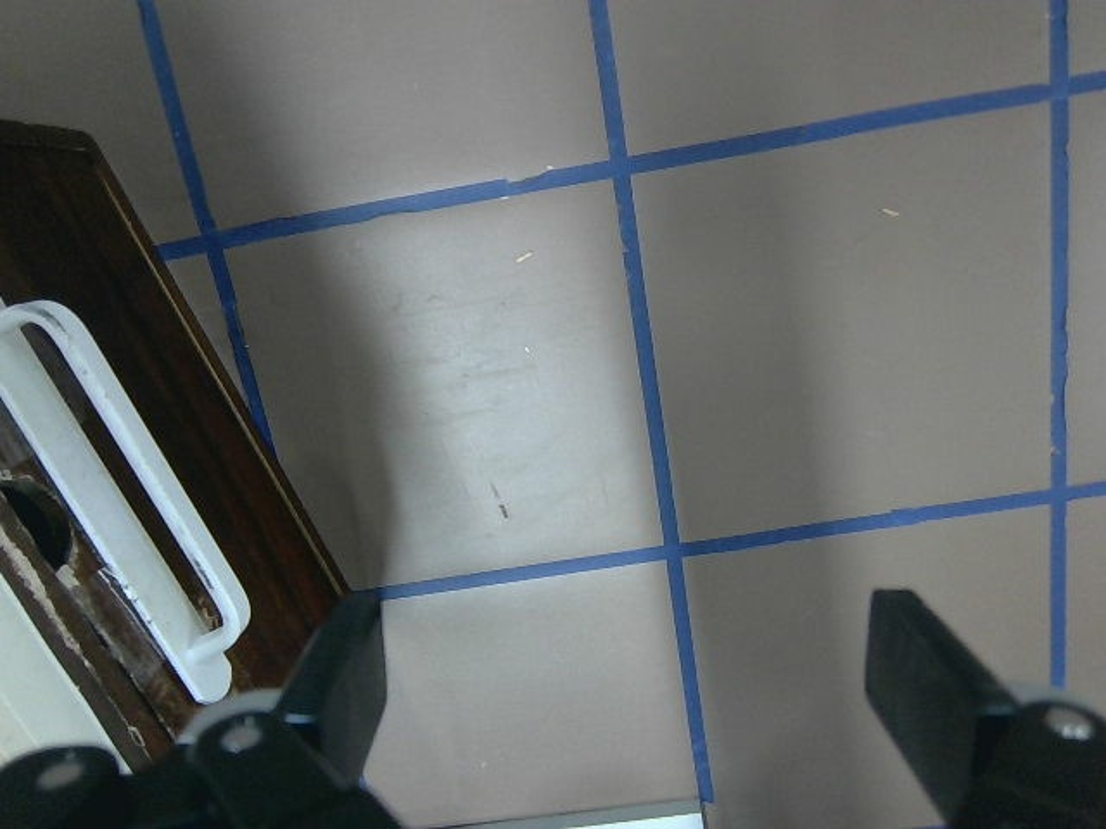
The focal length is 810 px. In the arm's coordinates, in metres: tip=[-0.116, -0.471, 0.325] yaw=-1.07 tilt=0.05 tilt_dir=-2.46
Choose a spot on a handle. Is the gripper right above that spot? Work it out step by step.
Handle: pixel (194, 648)
Going straight down, the gripper lands at: (593, 337)
Offset right in the image ≈ -0.175 m
Offset up in the image ≈ -0.106 m
Image right, in the arm's axes = (cos(yaw), sin(yaw)) = (cos(-1.07), sin(-1.07)) = (0.480, -0.877)
Image up, in the arm's axes = (-sin(yaw), cos(yaw)) = (0.877, 0.480)
Move = offset right · image right + offset up · image up = -0.175 · (0.480, -0.877) + (-0.106) · (0.877, 0.480) = (-0.177, 0.103) m
New position = tip + move = (-0.116, -0.471) + (-0.177, 0.103) = (-0.293, -0.368) m
Length of the move = √((-0.177)² + 0.103²) = 0.205 m
Lined up (within 0.02 m)? 0.205 ≥ 0.02, so no
